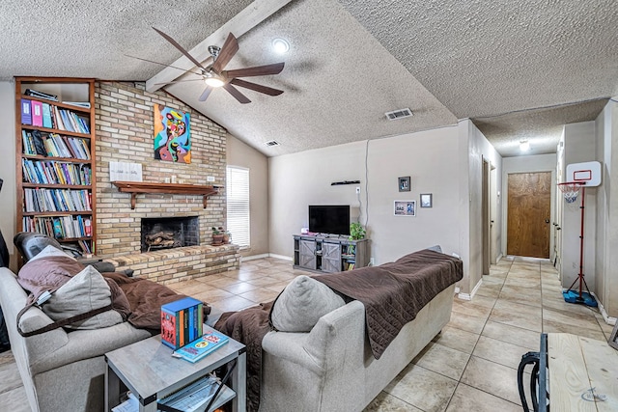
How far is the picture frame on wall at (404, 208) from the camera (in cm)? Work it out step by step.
Edge pixels: (394, 208), (415, 208)
Real size ≈ 36.7 cm
Size in the image = 415 − 394 = 21 px
Focal length ≈ 280 px
Distance from the camera = focal length × real size ÷ size in the image = 280 × 36.7 ÷ 21 = 489.3 cm
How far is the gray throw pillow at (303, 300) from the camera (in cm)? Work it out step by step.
Edge pixels: (273, 328), (328, 286)
Real size ≈ 36.1 cm
Size in the image = √((328 − 273)² + (328 − 286)²) = 69 px
Distance from the camera = focal length × real size ÷ size in the image = 280 × 36.1 ÷ 69 = 146.5 cm
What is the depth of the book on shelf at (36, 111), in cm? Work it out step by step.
Edge pixels: (36, 100), (36, 126)
Real size ≈ 33.2 cm
Size in the image = 126 − 100 = 26 px
Distance from the camera = focal length × real size ÷ size in the image = 280 × 33.2 ÷ 26 = 357.5 cm
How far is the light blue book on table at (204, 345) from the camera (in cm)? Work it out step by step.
Edge pixels: (180, 359), (223, 334)
Real size ≈ 24.4 cm
Size in the image = √((223 − 180)² + (359 − 334)²) = 50 px
Distance from the camera = focal length × real size ÷ size in the image = 280 × 24.4 ÷ 50 = 136.6 cm
